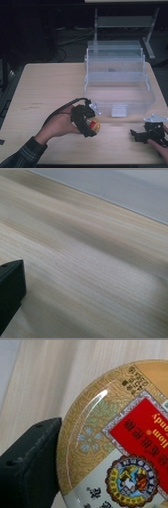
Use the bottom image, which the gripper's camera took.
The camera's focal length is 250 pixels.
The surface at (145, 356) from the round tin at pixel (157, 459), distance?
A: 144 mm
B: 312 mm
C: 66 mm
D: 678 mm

A

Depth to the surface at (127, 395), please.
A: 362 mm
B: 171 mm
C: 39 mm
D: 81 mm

D

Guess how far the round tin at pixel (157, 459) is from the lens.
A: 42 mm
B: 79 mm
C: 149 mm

B

